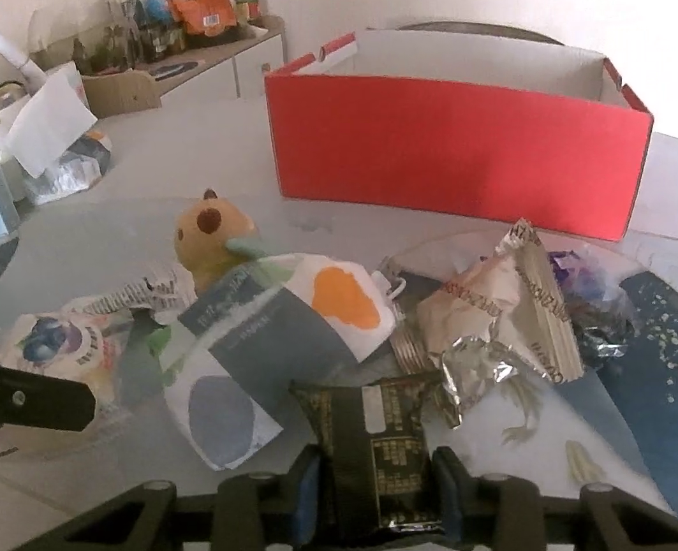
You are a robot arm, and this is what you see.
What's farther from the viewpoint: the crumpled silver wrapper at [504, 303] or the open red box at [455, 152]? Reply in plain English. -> Farther: the open red box
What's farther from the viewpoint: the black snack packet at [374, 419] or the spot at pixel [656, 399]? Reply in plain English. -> Farther: the spot at pixel [656, 399]
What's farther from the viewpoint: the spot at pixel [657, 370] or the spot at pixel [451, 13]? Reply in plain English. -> Farther: the spot at pixel [451, 13]
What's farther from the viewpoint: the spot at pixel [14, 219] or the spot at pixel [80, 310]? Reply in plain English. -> Farther: the spot at pixel [14, 219]
